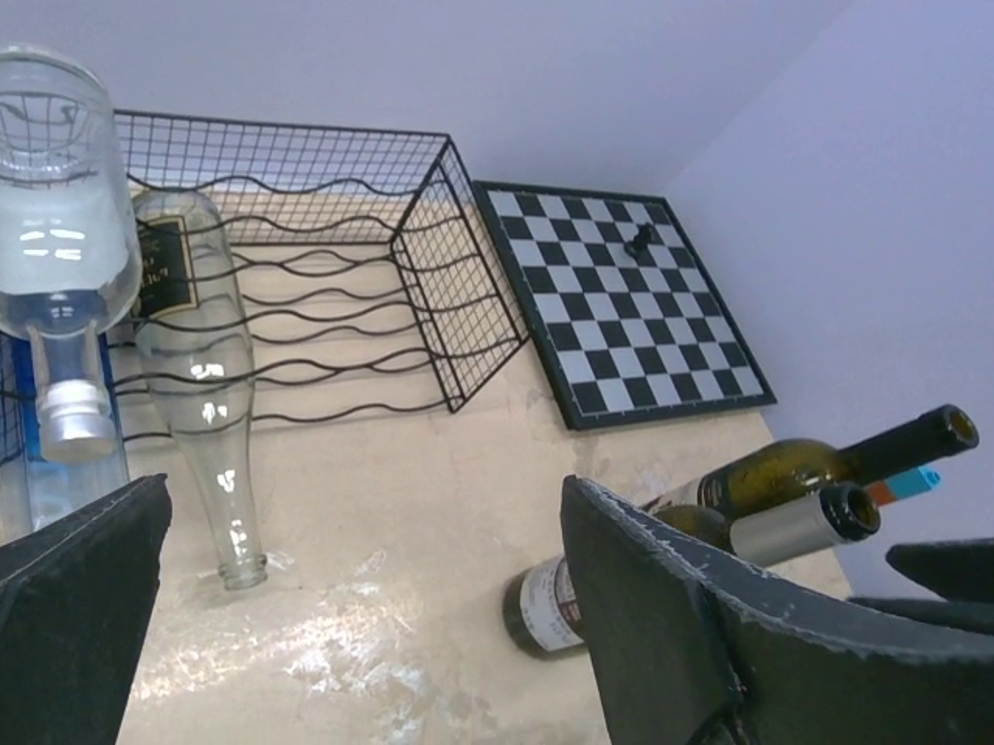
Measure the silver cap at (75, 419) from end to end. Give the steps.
Real span ≈ 3.9 cm
Endpoints: (72, 381), (80, 462)
Span in the image = √((80 - 72)² + (462 - 381)²) = 81 px
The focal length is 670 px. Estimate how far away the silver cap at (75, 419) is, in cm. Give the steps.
Distance = focal length × real span / span in the image = 670 × 3.9 / 81 = 32.3 cm
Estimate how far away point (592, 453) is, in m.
0.665
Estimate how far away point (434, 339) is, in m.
0.653
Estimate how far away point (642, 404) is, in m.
0.699
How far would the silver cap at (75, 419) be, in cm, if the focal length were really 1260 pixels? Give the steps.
Distance = focal length × real span / span in the image = 1260 × 3.9 / 81 = 60.7 cm
